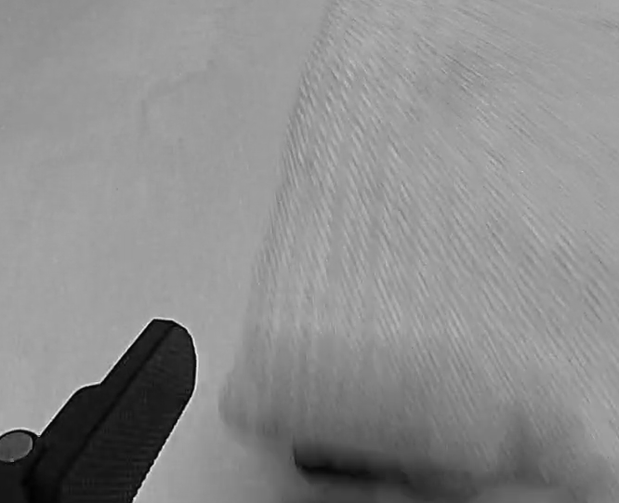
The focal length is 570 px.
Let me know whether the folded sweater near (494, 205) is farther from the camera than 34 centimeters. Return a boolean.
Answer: False
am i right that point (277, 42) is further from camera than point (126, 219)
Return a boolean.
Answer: True
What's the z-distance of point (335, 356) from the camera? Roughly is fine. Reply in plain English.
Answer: About 22 centimeters from the camera.
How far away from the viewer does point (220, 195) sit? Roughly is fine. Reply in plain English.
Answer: 52 centimeters, roughly.
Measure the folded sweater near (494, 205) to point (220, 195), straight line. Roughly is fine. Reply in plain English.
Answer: approx 32 centimeters
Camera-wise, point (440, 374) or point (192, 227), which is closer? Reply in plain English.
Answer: Looks like point (440, 374).
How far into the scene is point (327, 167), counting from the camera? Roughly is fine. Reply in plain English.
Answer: 24 centimeters or so.
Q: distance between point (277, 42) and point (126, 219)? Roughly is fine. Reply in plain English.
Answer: It's about 25 centimeters.
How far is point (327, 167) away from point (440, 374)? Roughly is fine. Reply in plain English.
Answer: About 10 centimeters, straight-line.
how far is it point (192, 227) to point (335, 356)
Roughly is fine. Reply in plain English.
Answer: They're about 31 centimeters apart.
